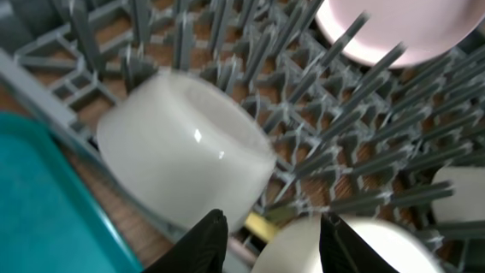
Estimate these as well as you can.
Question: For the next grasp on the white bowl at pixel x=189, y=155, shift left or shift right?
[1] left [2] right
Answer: 1

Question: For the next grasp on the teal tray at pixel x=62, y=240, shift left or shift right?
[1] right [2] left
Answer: 2

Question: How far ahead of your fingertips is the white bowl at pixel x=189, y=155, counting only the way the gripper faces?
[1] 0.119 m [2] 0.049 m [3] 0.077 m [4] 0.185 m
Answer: 2

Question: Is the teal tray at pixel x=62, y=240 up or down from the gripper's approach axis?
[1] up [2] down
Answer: 2

